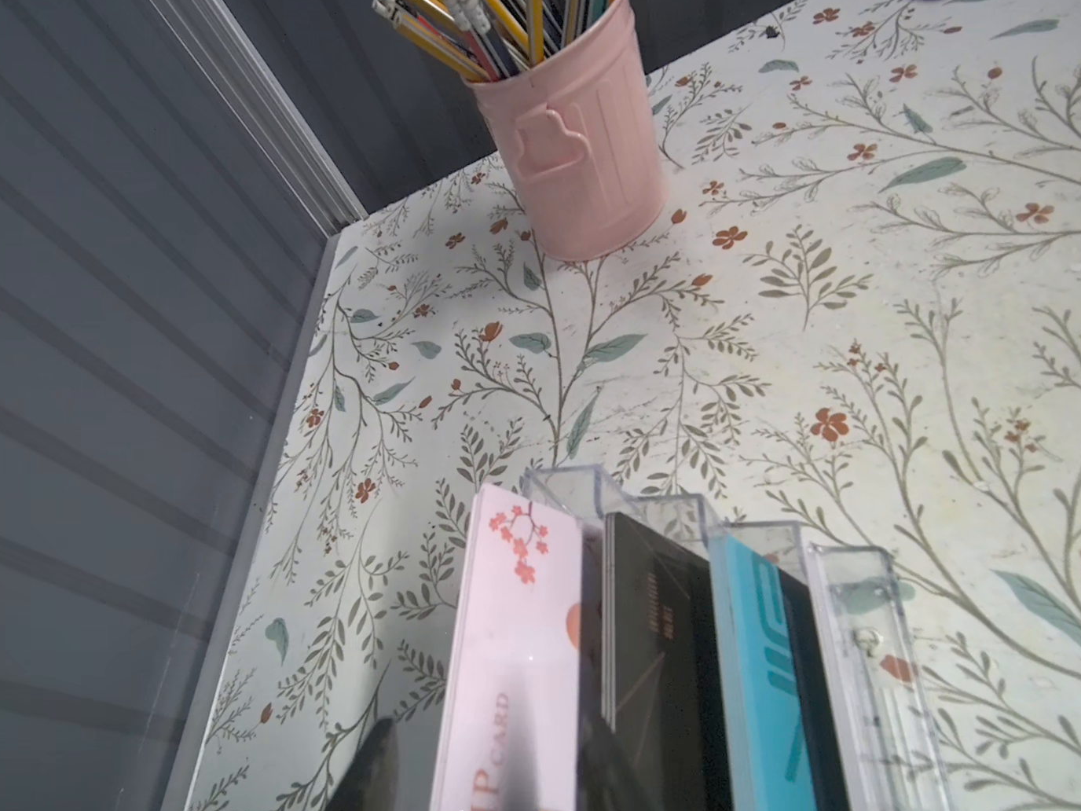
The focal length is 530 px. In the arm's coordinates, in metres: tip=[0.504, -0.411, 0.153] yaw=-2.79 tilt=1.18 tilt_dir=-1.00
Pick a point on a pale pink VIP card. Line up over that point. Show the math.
Pale pink VIP card: pixel (513, 665)
Going straight down, the gripper lands at: (548, 774)
Offset right in the image ≈ -0.004 m
Offset up in the image ≈ 0.021 m
Image right, in the arm's axes = (cos(yaw), sin(yaw)) = (cos(-2.79), sin(-2.79)) = (-0.939, -0.344)
Image up, in the arm's axes = (-sin(yaw), cos(yaw)) = (0.344, -0.939)
Move = offset right × image right + offset up × image up = -0.004 × (-0.939, -0.344) + 0.021 × (0.344, -0.939) = (0.011, -0.018) m
Goal = tip + move = (0.504, -0.411) + (0.011, -0.018) = (0.515, -0.429) m
Distance to move = √(0.011² + (-0.018)²) = 0.021 m
Lined up before moving (within 0.02 m)? 0.021 ≥ 0.02, so no
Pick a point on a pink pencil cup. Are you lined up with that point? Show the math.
Pink pencil cup: pixel (578, 150)
Going straight down, the gripper lands at: (548, 774)
Offset right in the image ≈ 0.036 m
Offset up in the image ≈ 0.274 m
Image right, in the arm's axes = (cos(yaw), sin(yaw)) = (cos(-2.79), sin(-2.79)) = (-0.939, -0.344)
Image up, in the arm's axes = (-sin(yaw), cos(yaw)) = (0.344, -0.939)
Move = offset right × image right + offset up × image up = 0.036 × (-0.939, -0.344) + 0.274 × (0.344, -0.939) = (0.060, -0.270) m
Goal = tip + move = (0.504, -0.411) + (0.060, -0.270) = (0.564, -0.681) m
Distance to move = √(0.060² + (-0.270)²) = 0.277 m
Lined up (within 0.02 m)? 0.277 ≥ 0.02, so no
